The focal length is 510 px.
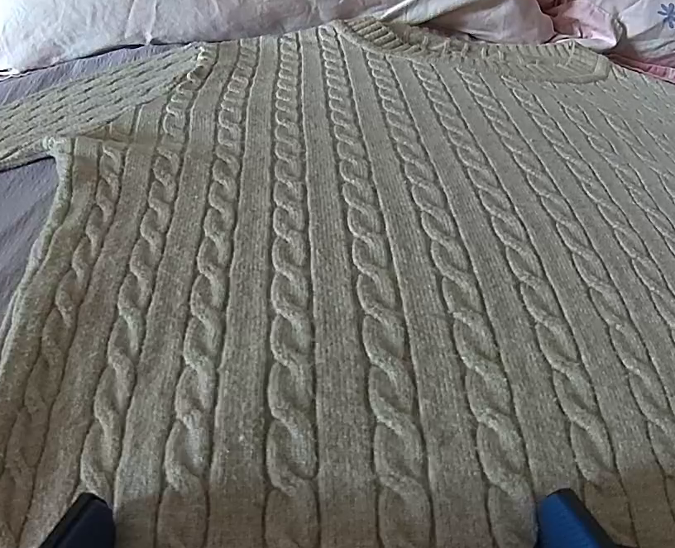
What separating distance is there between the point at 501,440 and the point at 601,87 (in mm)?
304

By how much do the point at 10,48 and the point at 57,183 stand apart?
0.28m

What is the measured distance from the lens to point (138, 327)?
14.3 centimetres

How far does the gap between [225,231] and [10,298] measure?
0.09 metres

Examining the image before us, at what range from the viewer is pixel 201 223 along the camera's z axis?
0.18m

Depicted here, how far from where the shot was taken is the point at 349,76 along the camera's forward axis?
0.29 m

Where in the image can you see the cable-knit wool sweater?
(332, 317)

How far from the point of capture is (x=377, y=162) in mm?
213

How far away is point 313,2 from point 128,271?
0.958ft

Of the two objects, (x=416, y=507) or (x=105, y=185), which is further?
(x=105, y=185)

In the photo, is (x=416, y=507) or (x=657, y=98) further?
(x=657, y=98)

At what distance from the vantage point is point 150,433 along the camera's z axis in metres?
0.12

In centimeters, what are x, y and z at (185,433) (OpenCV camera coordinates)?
(-3.8, 3.9, 11.8)

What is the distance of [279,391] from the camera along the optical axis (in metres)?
0.13

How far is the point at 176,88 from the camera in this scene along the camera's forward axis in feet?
0.93

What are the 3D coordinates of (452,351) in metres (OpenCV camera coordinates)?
(0.032, 0.021, 0.137)

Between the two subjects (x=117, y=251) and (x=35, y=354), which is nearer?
(x=35, y=354)

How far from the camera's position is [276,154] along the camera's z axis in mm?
220
